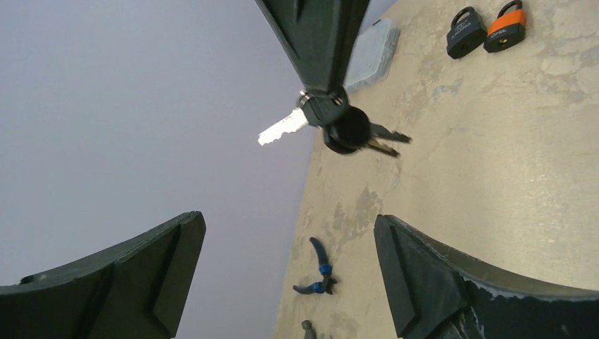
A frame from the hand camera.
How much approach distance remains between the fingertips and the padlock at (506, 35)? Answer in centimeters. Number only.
31.3
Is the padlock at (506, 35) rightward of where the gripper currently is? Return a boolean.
true
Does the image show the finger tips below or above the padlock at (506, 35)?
below
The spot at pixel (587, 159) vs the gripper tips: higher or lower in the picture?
higher
